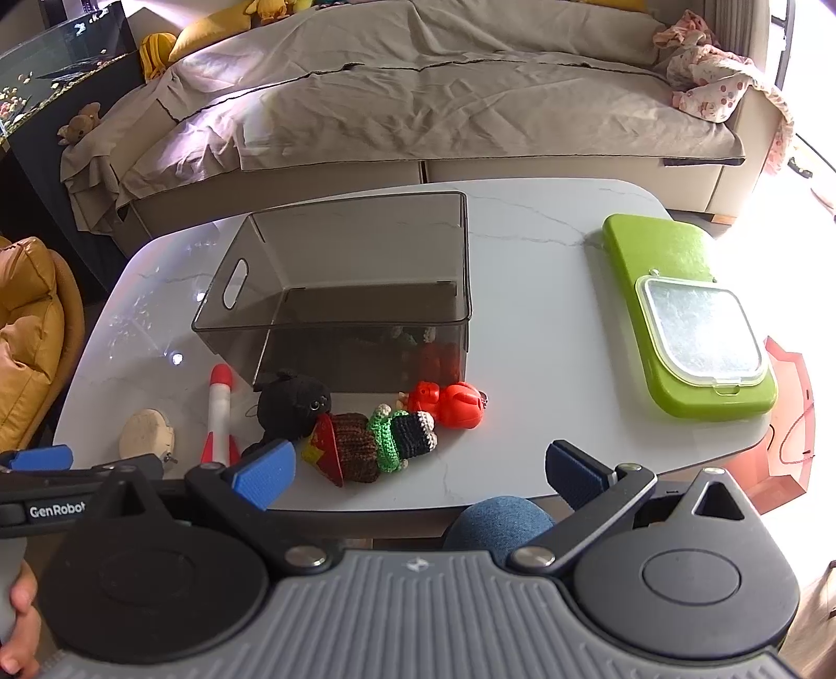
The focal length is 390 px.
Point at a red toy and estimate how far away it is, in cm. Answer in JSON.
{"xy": [457, 406], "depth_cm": 39.7}
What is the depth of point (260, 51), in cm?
111.7
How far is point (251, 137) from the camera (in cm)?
94.5
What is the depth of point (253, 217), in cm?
47.2
